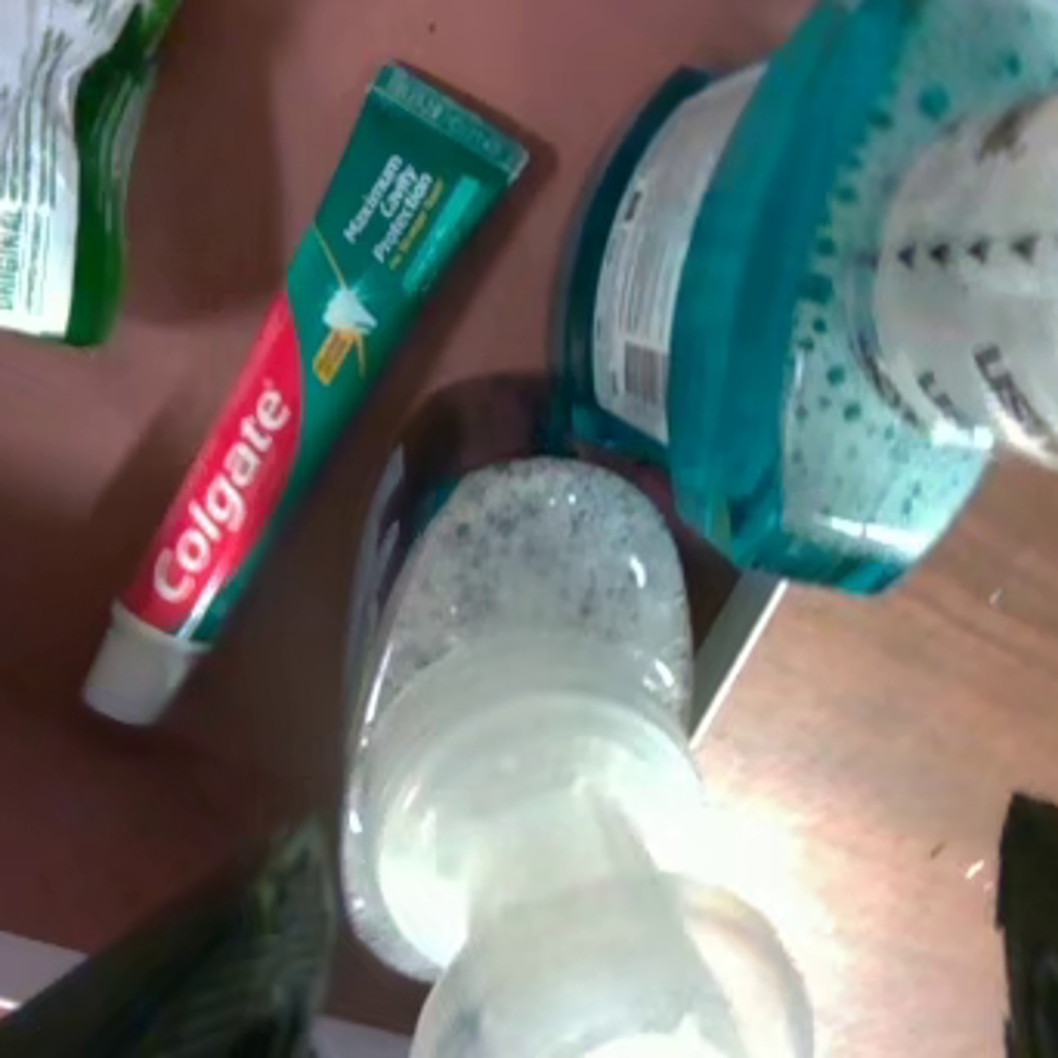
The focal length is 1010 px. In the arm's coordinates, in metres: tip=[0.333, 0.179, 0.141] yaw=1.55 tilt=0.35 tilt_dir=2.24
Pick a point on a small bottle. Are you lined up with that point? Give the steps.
Small bottle: pixel (527, 558)
Where the gripper would land: (566, 749)
Offset right in the image ≈ 0.000 m
Offset up in the image ≈ 0.015 m
Image right, in the arm's axes = (cos(yaw), sin(yaw)) = (cos(1.55), sin(1.55)) = (0.021, 1.000)
Image up, in the arm's axes = (-sin(yaw), cos(yaw)) = (-1.000, 0.021)
Move = offset right * image right + offset up * image up = 0.000 * (0.021, 1.000) + 0.015 * (-1.000, 0.021) = (-0.015, 0.000) m
New position = tip + move = (0.333, 0.179) + (-0.015, 0.000) = (0.318, 0.179) m
Distance to move = sqrt((-0.015)^2 + 0.000^2) = 0.015 m
Lined up (within 0.02 m)? 0.015 < 0.02, so yes
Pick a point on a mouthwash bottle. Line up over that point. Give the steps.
Mouthwash bottle: pixel (719, 378)
Where the gripper would land: (566, 749)
Offset right in the image ≈ 0.017 m
Offset up in the image ≈ 0.043 m
Image right, in the arm's axes = (cos(yaw), sin(yaw)) = (cos(1.55), sin(1.55)) = (0.021, 1.000)
Image up, in the arm's axes = (-sin(yaw), cos(yaw)) = (-1.000, 0.021)
Move = offset right * image right + offset up * image up = 0.017 * (0.021, 1.000) + 0.043 * (-1.000, 0.021) = (-0.043, 0.018) m
New position = tip + move = (0.333, 0.179) + (-0.043, 0.018) = (0.290, 0.197) m
Distance to move = sqrt((-0.043)^2 + 0.018^2) = 0.047 m
Lined up already (within 0.02 m)? 0.047 >= 0.02, so no
